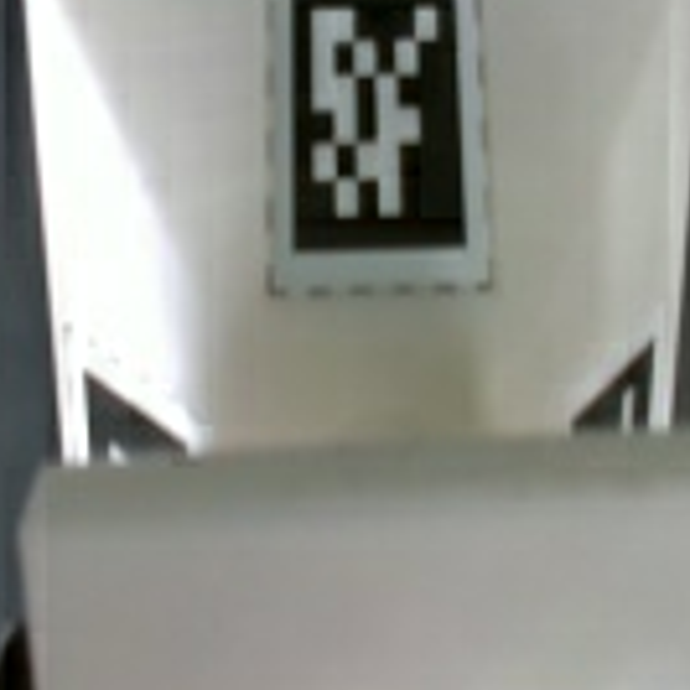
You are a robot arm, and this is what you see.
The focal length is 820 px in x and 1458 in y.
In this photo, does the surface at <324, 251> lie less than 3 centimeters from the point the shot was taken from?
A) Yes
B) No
B)
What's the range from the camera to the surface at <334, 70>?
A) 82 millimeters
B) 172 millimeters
A)
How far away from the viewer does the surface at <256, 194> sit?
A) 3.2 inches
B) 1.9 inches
A)
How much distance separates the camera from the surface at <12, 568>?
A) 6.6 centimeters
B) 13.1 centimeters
B)
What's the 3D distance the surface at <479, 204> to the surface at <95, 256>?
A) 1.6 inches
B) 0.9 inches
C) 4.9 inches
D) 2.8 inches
A)
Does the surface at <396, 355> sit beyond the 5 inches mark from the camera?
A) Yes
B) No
B)
